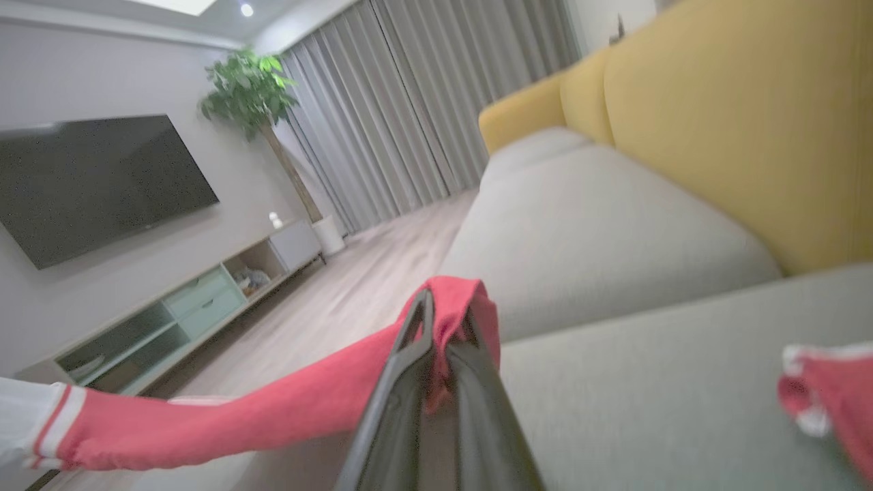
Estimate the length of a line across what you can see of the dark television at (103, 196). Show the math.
True span ≈ 72.5 cm
Edges: (75, 121), (120, 238)
Span in pixels = √((120 - 75)² + (238 - 121)²) = 125 px
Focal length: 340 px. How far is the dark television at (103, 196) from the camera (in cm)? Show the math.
Depth = focal length · true span / span in pixels = 340 · 72.5 / 125 = 197.2 cm
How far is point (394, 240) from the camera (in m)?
2.86
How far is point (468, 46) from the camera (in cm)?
305.7
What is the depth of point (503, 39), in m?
2.98
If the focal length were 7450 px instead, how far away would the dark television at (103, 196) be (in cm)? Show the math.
Depth = focal length · true span / span in pixels = 7450 · 72.5 / 125 = 4321.0 cm
